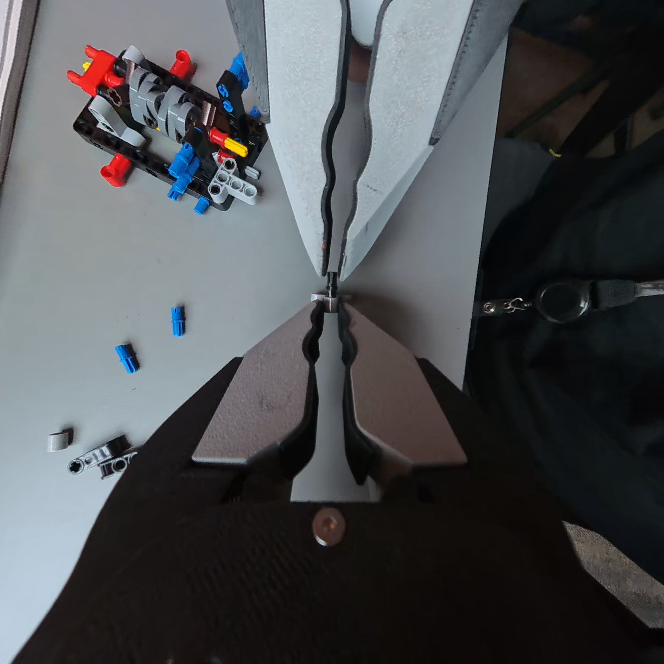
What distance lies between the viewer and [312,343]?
0.349 feet

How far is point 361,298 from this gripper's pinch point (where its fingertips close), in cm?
2.3

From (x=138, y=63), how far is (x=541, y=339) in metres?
0.289

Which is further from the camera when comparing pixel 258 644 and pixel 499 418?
pixel 499 418

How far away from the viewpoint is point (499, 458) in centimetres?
6.5

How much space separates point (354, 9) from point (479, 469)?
0.154 meters

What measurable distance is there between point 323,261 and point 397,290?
0.191 feet

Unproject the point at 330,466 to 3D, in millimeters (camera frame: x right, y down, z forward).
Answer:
(-1, 75, 156)

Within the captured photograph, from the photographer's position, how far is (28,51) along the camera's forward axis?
0.529 feet

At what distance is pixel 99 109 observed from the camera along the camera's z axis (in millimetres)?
136

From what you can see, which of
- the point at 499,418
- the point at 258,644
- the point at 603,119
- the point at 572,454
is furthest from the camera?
the point at 603,119

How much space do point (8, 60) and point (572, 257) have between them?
0.356 metres

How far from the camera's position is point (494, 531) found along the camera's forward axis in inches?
2.02

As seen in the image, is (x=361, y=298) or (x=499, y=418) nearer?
(x=361, y=298)

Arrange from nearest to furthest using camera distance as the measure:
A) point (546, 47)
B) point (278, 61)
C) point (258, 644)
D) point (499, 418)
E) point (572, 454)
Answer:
1. point (258, 644)
2. point (278, 61)
3. point (572, 454)
4. point (499, 418)
5. point (546, 47)

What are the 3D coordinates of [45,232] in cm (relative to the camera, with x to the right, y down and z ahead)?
(-15.7, -5.5, 15.3)

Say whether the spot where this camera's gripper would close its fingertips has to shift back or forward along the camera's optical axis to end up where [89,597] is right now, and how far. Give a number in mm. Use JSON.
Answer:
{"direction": "back", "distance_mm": 107}

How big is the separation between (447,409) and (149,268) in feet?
0.546

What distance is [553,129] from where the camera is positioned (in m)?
0.968

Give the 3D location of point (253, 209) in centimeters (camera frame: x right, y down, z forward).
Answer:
(-4.6, -7.2, 16.4)

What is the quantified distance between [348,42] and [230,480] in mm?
134

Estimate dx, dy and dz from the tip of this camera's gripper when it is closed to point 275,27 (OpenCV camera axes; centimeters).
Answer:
(-1.8, -8.2, -6.4)

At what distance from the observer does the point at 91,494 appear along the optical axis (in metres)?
0.144

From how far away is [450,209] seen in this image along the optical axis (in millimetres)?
175

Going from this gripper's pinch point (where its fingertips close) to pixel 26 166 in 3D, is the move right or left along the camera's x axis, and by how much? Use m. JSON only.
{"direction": "left", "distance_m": 0.170}

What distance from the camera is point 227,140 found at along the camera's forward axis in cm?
14.4

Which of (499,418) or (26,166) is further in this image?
(499,418)
